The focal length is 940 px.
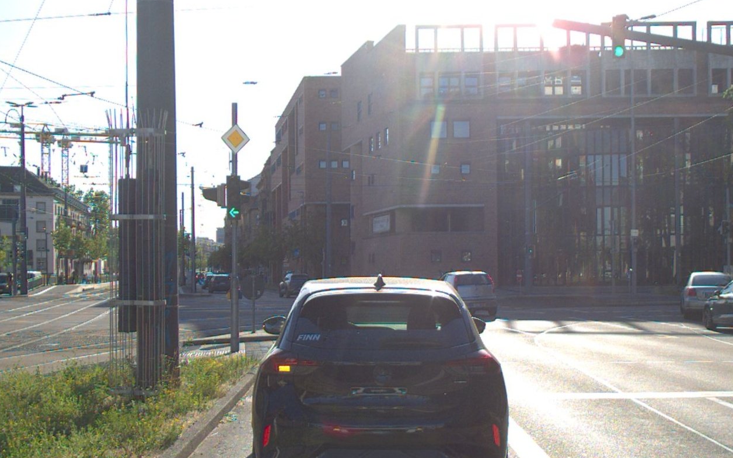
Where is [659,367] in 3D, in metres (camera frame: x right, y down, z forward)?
(4.72, 2.12, 14.95)

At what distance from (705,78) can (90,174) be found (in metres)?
53.8

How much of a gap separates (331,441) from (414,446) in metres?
0.52

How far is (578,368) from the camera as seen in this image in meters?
14.8

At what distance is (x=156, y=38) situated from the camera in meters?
11.0

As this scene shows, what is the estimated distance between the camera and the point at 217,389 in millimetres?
10756

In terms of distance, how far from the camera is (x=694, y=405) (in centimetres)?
1067

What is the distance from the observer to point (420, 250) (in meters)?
74.7

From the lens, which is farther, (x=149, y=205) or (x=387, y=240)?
(x=387, y=240)

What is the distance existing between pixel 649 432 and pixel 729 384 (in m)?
4.40

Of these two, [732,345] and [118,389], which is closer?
[118,389]

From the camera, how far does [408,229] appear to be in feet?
250

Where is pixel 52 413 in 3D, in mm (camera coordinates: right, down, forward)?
(-3218, 1804, 9713)

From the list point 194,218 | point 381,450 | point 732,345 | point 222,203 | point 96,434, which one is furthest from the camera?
point 194,218

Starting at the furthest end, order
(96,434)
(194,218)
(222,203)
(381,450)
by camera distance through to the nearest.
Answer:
(194,218), (222,203), (96,434), (381,450)

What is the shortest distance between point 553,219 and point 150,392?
212ft

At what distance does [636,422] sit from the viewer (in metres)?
9.46

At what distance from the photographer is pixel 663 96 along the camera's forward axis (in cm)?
7430

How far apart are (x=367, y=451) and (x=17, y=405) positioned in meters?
5.74

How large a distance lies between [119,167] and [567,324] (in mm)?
18477

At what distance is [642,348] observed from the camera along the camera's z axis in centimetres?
1850

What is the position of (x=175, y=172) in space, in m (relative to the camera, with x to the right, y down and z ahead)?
(-2.21, -0.61, 11.03)

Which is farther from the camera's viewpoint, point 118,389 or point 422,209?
point 422,209
